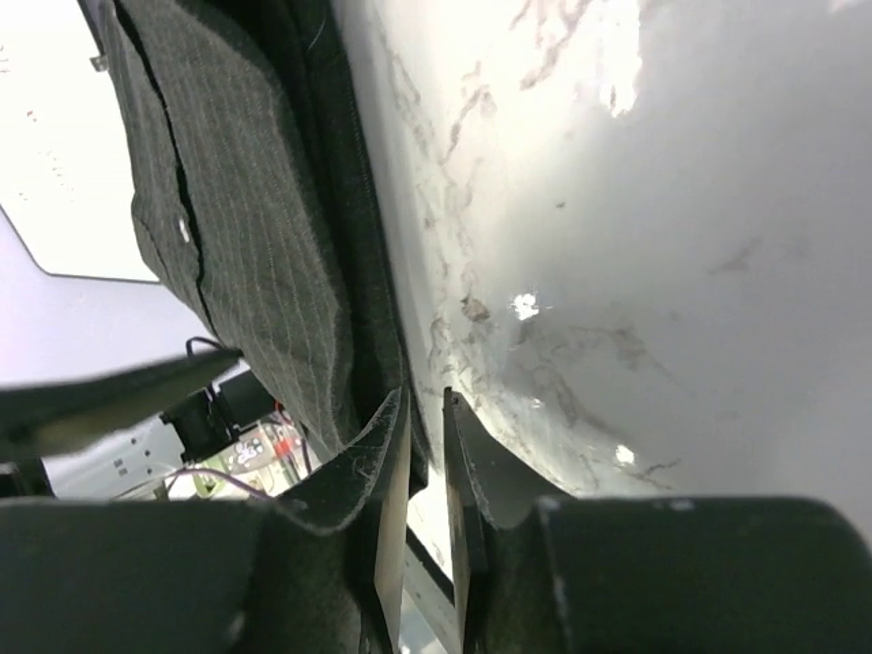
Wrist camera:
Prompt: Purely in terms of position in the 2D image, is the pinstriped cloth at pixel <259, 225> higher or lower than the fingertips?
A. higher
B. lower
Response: A

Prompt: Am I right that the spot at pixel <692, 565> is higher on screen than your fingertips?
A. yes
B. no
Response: B

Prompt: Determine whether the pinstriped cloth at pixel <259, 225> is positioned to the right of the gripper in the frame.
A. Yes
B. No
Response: B

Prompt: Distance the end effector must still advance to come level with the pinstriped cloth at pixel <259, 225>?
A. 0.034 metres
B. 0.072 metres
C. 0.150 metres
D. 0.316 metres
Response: B

